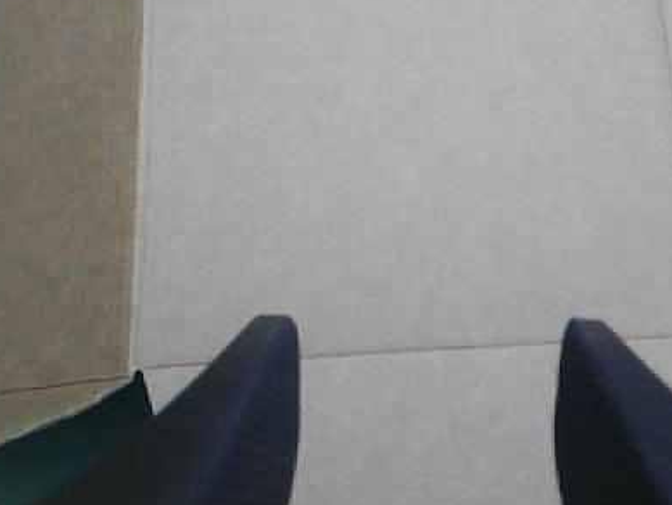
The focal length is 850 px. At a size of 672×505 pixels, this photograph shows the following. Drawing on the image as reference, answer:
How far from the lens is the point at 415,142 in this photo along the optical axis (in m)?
0.298

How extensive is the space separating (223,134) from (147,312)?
0.066 meters

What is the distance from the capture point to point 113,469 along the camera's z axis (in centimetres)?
8.5

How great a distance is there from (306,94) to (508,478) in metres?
0.147

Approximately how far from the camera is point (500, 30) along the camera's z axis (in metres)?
0.309

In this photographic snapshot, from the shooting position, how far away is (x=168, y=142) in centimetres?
30.1

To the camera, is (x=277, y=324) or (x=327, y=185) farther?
(x=327, y=185)

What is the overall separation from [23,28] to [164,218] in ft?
0.356

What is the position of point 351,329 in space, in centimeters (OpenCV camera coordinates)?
(0.5, 2.4, 27.9)

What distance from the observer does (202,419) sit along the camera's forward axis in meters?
0.093

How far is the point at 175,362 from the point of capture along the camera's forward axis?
0.281 meters

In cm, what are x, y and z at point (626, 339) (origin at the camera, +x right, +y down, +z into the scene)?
(9.5, 2.9, 27.7)

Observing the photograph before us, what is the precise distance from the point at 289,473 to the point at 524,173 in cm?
19.6

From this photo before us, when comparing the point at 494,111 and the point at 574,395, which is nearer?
the point at 574,395

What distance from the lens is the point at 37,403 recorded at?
0.275 m

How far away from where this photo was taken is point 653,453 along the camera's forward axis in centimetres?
8.4

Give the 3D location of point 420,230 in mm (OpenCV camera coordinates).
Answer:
(28, -7, 288)

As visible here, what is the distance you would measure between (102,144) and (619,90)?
185mm

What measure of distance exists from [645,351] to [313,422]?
10.8cm

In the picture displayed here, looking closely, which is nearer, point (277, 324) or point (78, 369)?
point (277, 324)

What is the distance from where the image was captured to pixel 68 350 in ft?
0.967
